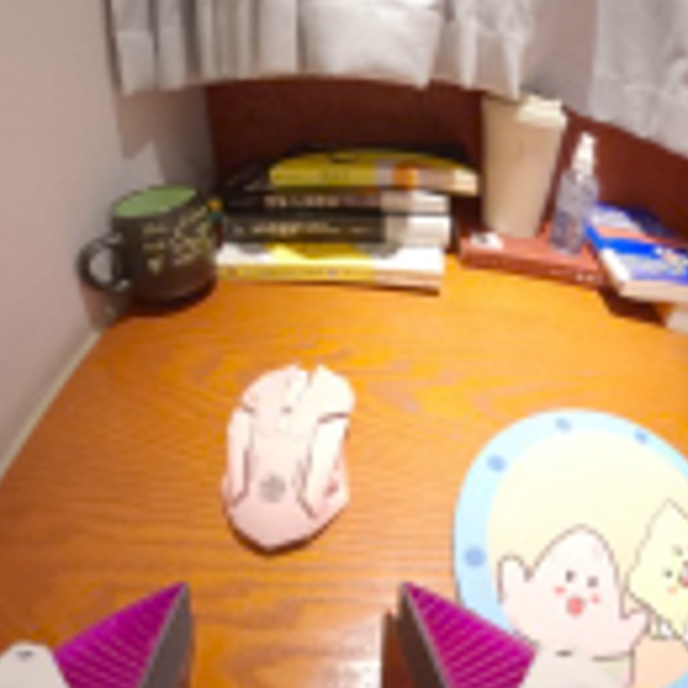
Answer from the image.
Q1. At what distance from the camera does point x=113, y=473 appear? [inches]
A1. 10.0 inches

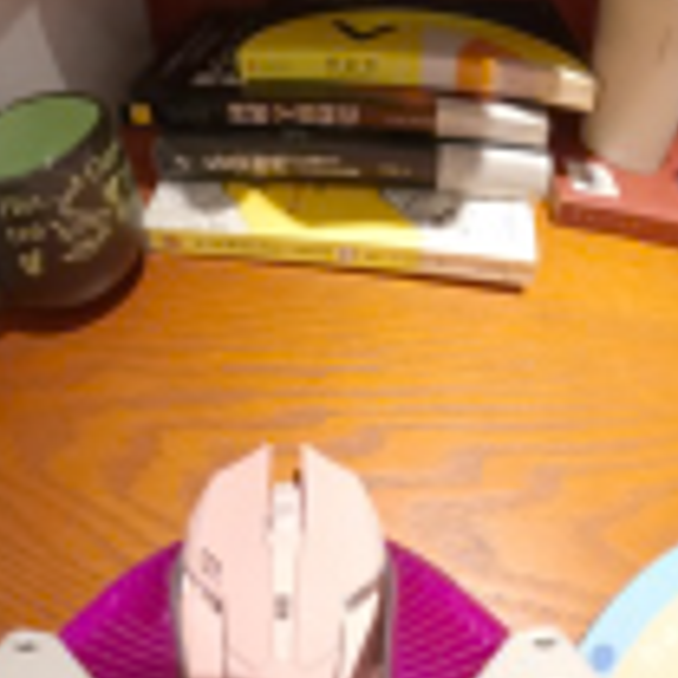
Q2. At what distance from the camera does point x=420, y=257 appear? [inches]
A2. 11.4 inches

